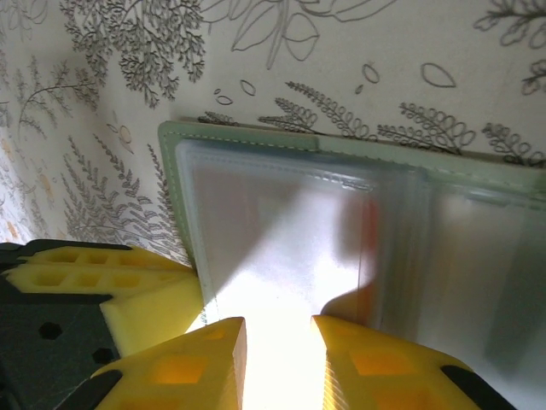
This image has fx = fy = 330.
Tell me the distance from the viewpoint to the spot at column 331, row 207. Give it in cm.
7.6
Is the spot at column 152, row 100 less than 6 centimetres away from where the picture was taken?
no
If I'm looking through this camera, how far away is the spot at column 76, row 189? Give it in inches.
7.6
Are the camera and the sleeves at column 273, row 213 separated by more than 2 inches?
yes
